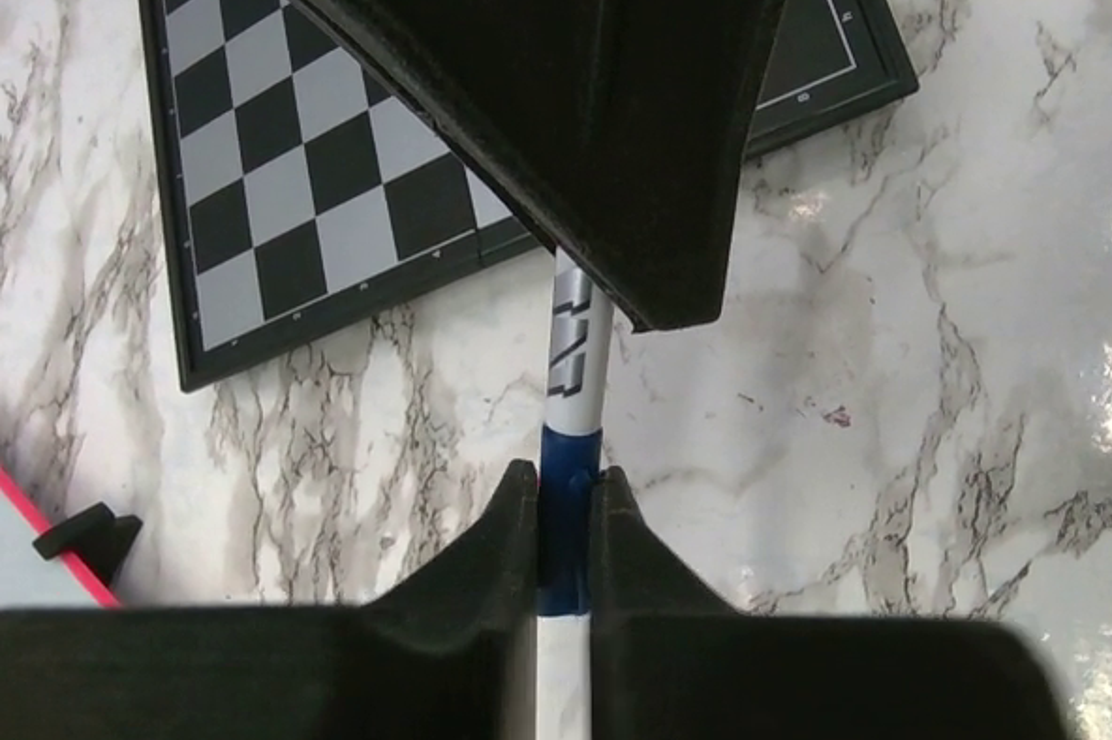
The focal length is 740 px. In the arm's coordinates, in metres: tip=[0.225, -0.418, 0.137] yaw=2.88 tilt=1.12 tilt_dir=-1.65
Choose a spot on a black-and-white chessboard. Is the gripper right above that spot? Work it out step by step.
Black-and-white chessboard: at (320, 207)
Going straight down, the gripper lands at: (709, 508)
Error right in the image ≈ -0.154 m
Error up in the image ≈ 0.127 m
Image right, in the arm's axes = (cos(yaw), sin(yaw)) = (cos(2.88), sin(2.88)) = (-0.966, 0.259)
Image up, in the arm's axes = (-sin(yaw), cos(yaw)) = (-0.259, -0.966)
Move = error right * image right + error up * image up = -0.154 * (-0.966, 0.259) + 0.127 * (-0.259, -0.966) = (0.116, -0.163) m
Goal = tip + move = (0.225, -0.418) + (0.116, -0.163) = (0.341, -0.581) m
Length of the move = sqrt(0.116^2 + (-0.163)^2) = 0.200 m
Lined up (within 0.02 m)? 0.200 >= 0.02, so no
